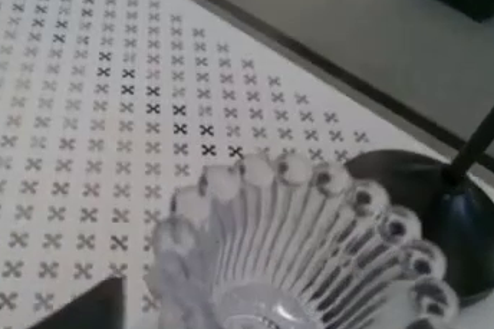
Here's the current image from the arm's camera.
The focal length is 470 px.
Q: How far apart are the fingertips and the stand at (460, 232) (centimetres)?
A: Something like 9.0 centimeters.
